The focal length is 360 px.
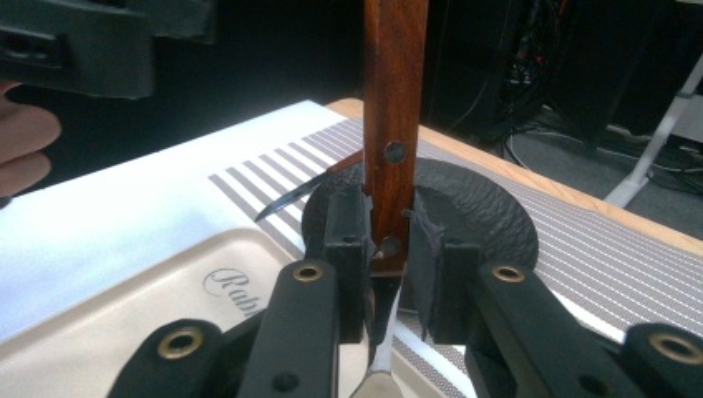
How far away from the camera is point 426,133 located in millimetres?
550

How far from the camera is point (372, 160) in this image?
84 millimetres

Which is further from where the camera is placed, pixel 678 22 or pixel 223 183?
pixel 678 22

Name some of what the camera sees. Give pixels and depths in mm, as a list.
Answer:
- metal fork (395, 125): 81 mm

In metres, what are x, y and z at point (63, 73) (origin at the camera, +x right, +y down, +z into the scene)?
(-0.080, -0.035, 0.100)

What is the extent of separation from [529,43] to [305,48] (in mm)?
1181

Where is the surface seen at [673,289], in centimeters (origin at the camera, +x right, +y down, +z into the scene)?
(26.6, 7.3, 29.3)

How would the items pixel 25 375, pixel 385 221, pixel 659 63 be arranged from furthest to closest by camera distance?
1. pixel 659 63
2. pixel 25 375
3. pixel 385 221

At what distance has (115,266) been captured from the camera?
31.4 centimetres

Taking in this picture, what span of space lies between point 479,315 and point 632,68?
1.640 metres

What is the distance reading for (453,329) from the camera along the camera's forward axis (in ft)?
0.251

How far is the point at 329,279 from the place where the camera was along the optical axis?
0.065m

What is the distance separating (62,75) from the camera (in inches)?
3.95

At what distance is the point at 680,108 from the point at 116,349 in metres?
1.698

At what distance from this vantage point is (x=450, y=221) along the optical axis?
7.6 centimetres

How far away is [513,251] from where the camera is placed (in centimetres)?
30.3

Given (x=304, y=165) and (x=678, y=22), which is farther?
(x=678, y=22)

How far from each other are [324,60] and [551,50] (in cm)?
118.7
